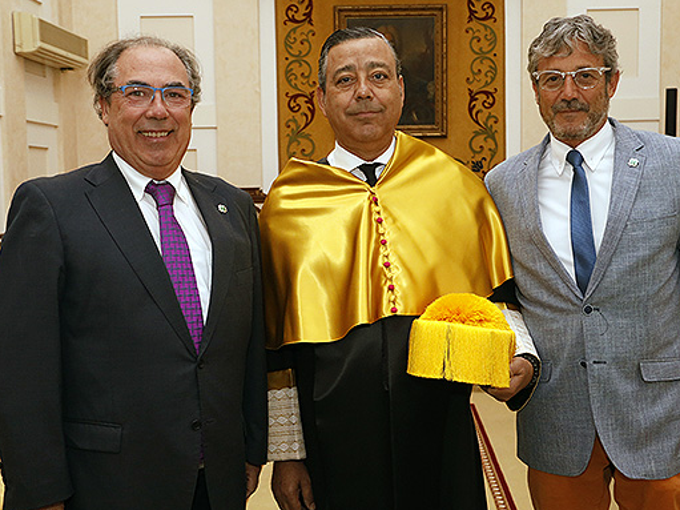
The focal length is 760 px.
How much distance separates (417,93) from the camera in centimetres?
762

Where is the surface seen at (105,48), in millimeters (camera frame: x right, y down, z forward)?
(-564, -497, 1843)

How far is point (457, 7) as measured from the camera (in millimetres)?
7579

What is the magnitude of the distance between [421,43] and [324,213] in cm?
592

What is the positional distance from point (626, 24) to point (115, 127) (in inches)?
270

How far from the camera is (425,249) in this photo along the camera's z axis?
206cm

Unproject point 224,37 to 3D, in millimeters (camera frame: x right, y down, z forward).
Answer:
(-1148, -2153, 7554)

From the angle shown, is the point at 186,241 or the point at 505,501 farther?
the point at 505,501

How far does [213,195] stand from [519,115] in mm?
6252

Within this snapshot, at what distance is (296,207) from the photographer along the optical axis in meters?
2.10

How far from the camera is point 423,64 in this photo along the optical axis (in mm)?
7607

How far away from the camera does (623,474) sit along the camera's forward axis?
1.99 meters

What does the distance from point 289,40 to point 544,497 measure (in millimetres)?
6332

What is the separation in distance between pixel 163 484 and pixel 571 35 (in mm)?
1519

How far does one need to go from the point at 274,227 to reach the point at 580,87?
0.91 m

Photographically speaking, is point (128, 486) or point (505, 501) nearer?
point (128, 486)

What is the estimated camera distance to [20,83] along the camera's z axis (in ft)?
21.8

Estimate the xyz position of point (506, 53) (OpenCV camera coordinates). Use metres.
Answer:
(1.68, -2.04, 7.63)

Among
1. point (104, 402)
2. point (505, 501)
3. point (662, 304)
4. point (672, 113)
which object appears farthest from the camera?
point (672, 113)

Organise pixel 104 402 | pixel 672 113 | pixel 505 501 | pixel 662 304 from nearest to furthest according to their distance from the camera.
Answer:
pixel 104 402, pixel 662 304, pixel 505 501, pixel 672 113

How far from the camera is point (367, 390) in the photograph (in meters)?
1.97

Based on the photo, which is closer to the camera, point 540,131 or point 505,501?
point 505,501

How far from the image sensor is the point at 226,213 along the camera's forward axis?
1915 mm
